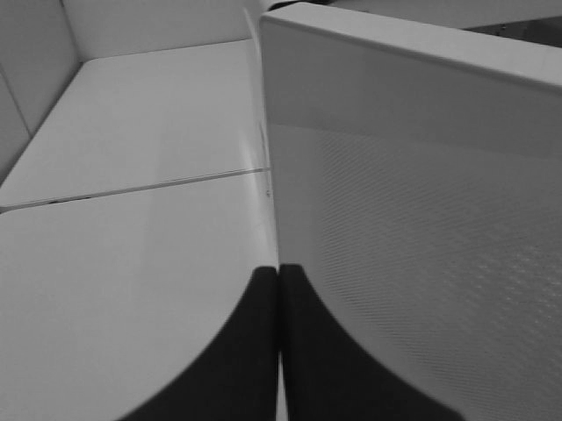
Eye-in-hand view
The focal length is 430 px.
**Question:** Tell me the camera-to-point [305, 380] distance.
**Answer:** 6.8 cm.

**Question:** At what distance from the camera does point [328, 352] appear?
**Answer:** 7.7 cm.

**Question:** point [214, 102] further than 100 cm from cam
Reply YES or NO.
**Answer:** NO.

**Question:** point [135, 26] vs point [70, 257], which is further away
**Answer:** Point [135, 26].

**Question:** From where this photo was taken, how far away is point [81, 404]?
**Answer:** 30.6 cm.

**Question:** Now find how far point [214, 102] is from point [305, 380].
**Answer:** 64.5 cm.

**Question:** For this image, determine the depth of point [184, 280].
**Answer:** 38.9 cm.

